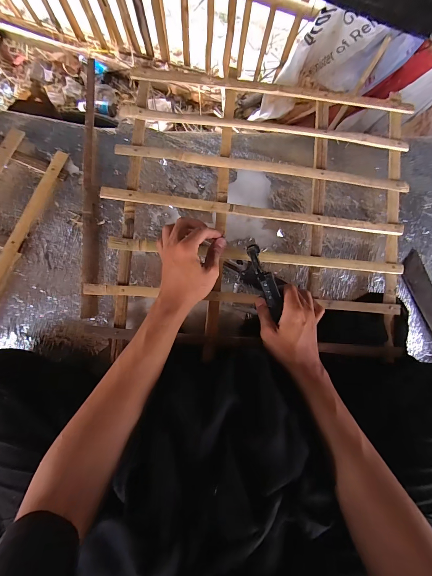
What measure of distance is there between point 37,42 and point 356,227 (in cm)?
177.3

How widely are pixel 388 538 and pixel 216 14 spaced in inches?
70.26

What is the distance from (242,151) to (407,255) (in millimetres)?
374

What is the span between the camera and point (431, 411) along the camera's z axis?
0.415 meters

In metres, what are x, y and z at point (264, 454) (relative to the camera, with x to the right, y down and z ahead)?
(0.055, 0.192, 0.328)

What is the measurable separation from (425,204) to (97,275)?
63.4 cm

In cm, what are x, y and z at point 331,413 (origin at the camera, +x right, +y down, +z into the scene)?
(14.8, 16.2, 36.7)

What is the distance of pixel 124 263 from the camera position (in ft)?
1.536

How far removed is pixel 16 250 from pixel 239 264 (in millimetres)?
387

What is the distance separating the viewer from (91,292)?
45.1 cm

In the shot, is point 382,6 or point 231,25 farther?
point 231,25

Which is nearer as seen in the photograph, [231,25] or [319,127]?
[319,127]

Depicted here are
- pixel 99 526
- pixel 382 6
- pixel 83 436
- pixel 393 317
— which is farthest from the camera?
pixel 382 6

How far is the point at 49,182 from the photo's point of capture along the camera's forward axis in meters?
0.522

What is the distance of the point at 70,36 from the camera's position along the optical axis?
4.676ft

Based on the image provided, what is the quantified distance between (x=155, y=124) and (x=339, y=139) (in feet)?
3.208

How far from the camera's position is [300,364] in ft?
1.304

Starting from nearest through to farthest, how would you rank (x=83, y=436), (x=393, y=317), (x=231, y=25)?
(x=83, y=436)
(x=393, y=317)
(x=231, y=25)

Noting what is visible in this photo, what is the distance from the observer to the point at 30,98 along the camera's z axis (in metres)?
0.753

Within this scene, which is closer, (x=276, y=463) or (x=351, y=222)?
(x=276, y=463)

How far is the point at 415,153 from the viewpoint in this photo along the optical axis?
0.626 m

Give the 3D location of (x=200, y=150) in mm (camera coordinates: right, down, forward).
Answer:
(-29, -266, 552)

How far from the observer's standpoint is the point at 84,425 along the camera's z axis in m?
0.306
